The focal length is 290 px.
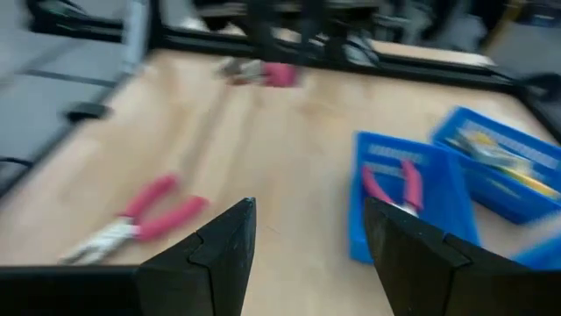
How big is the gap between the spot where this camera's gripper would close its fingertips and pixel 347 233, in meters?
0.216

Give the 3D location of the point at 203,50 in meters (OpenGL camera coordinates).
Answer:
(-0.175, 0.235, -0.608)

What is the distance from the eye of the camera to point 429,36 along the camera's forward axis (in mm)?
2542

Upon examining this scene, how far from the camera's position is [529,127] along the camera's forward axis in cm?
48.7

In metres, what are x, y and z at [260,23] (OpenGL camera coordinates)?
(-0.021, 0.119, -0.246)

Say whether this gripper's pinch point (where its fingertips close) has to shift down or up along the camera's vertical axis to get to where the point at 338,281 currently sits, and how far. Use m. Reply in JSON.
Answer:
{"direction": "down", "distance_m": 0.098}

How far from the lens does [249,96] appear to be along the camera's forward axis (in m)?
0.495

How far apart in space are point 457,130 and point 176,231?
0.385 meters

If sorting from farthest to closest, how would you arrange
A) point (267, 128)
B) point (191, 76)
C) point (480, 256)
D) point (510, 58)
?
point (510, 58) > point (191, 76) > point (267, 128) > point (480, 256)

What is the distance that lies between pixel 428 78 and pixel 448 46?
2.430 m

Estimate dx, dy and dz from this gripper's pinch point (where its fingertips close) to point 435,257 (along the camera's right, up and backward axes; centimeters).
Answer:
(2.4, -0.4, 4.6)

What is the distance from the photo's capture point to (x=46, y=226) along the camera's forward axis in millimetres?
290

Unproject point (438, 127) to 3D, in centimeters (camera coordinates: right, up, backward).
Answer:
(20.1, 4.1, -36.7)

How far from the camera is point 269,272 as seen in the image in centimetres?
27.1

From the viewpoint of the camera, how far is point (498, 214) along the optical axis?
34.2cm

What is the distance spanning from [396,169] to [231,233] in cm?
31.2

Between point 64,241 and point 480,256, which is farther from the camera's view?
point 64,241

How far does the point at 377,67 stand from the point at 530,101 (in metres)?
0.293

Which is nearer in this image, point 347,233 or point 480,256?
point 480,256

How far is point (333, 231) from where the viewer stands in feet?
1.014

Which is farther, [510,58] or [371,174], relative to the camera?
[510,58]

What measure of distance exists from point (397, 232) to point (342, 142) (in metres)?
0.347

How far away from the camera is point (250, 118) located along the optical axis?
0.449 m

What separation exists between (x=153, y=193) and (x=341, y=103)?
33.8cm

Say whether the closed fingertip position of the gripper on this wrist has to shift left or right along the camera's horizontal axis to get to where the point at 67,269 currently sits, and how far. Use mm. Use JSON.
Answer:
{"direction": "left", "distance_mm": 38}

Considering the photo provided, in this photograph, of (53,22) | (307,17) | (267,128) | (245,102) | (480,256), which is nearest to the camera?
(480,256)

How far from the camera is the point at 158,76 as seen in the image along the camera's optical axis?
52.9 cm
